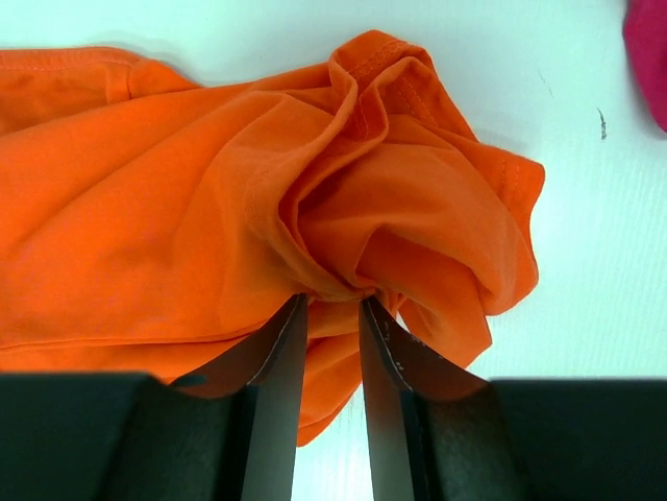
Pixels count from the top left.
farther one between the spot at pixel x=70, y=106 and the spot at pixel x=439, y=463 - the spot at pixel x=70, y=106
viewer distance to the spot at pixel x=474, y=38 - 19.1 cm
camera proximity the spot at pixel x=276, y=176 vs the spot at pixel x=210, y=364 - the spot at pixel x=210, y=364
distance from camera to the spot at pixel x=345, y=156 - 15.6 cm
the spot at pixel x=113, y=77 depth estimate - 20.4 cm
the spot at pixel x=210, y=364 ↔ the spot at pixel x=474, y=38 distance - 18.8 cm
